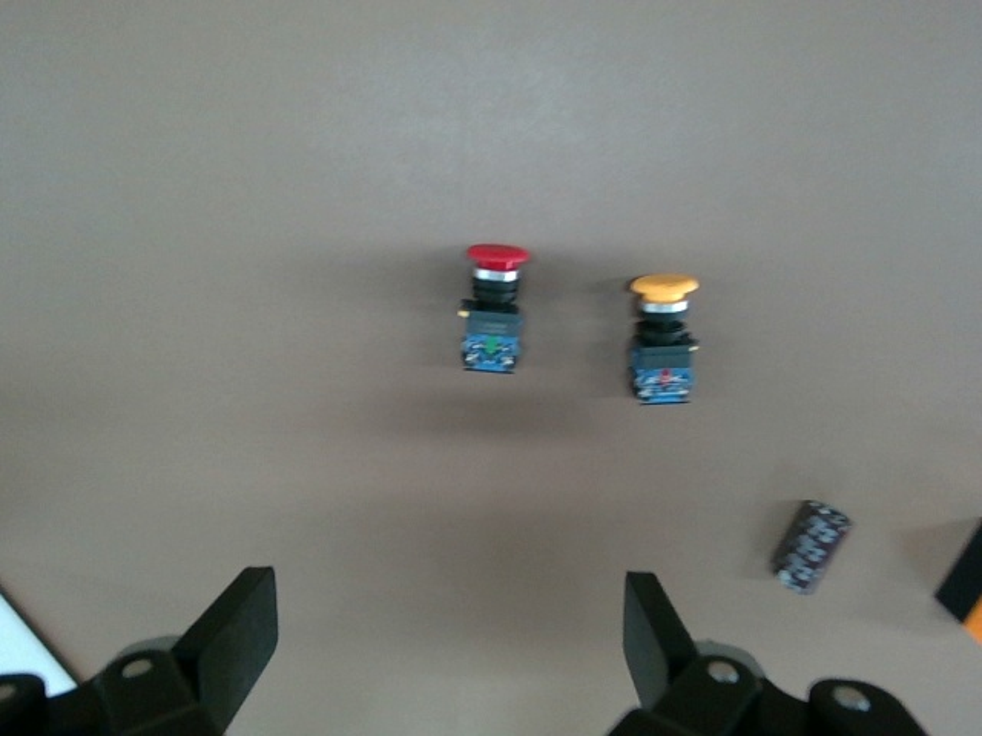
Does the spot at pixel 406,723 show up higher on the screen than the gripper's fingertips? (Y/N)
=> N
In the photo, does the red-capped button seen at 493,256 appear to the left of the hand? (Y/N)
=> N
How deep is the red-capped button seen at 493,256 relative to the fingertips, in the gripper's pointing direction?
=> 21cm
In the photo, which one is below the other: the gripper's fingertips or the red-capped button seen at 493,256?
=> the gripper's fingertips
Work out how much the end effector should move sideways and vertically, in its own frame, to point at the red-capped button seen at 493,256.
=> right 1cm and up 10cm
